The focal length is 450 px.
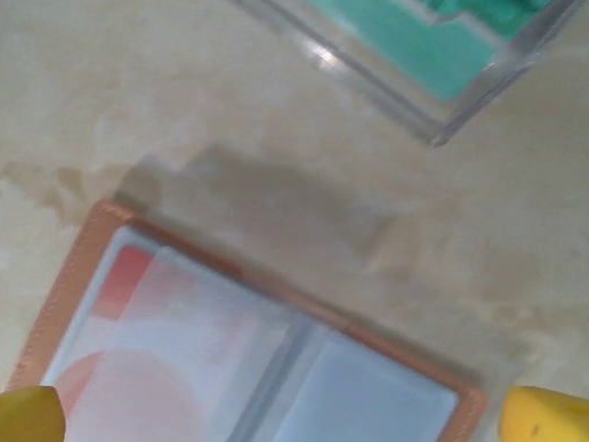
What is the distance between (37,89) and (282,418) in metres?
0.149

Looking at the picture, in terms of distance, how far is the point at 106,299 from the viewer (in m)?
0.152

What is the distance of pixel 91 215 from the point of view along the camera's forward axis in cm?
16.1

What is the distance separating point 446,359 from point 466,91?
0.096 metres

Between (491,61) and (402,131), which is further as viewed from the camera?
(402,131)

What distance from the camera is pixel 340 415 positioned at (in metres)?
0.157

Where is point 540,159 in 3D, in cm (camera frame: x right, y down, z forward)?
(9.1, -2.3, 16.9)

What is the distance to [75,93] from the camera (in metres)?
0.164

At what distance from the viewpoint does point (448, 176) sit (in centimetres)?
16.8

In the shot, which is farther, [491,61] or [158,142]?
[158,142]

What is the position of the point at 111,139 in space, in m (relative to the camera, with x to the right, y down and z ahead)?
(-0.068, -0.030, 0.164)

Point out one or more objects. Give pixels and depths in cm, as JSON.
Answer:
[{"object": "open card holder", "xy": [245, 407], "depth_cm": 15.5}, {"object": "pale card", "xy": [131, 384], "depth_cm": 15.3}]

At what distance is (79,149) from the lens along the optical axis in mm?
164

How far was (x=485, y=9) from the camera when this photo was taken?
132 millimetres

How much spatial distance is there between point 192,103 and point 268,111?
28 millimetres

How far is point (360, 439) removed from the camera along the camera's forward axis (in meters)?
0.158

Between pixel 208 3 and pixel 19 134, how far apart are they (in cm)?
8.4
